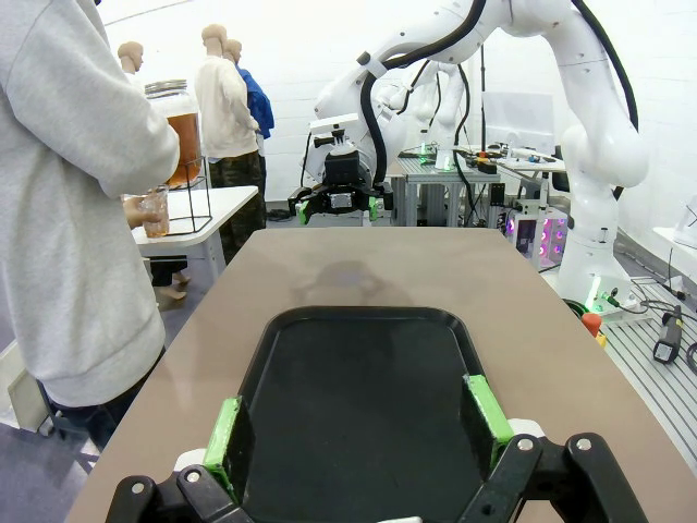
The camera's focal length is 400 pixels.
- the tray at (x=359, y=381) distance from viewpoint (millimeters): 432
- nearer item, point (x=518, y=377) vs point (x=286, y=495): point (x=286, y=495)
- point (x=204, y=93) depth (from camera) (millimeters): 2015
- depth at point (x=27, y=312) (millimeters): 377
- point (x=289, y=17) ↔ the tray at (x=359, y=381) distance (millimeters): 3723
- point (x=204, y=93) to point (x=518, y=377) dist (millimeters): 2212
